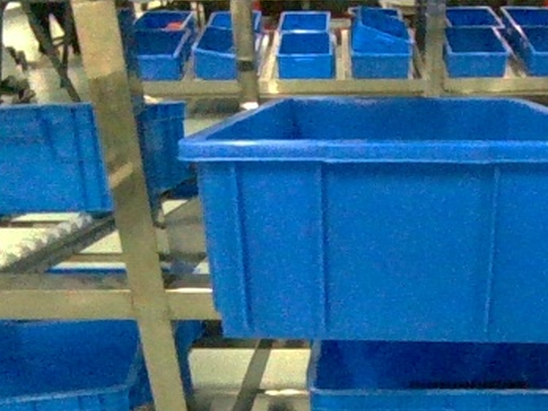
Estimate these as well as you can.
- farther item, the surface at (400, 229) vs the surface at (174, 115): The surface at (174, 115).
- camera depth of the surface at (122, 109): 62.9cm.
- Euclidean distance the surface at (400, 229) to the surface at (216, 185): 14.6cm.
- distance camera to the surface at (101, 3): 61.4cm.
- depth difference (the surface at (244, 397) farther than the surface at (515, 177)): 70.8cm.
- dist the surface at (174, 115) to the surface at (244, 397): 55.3cm.
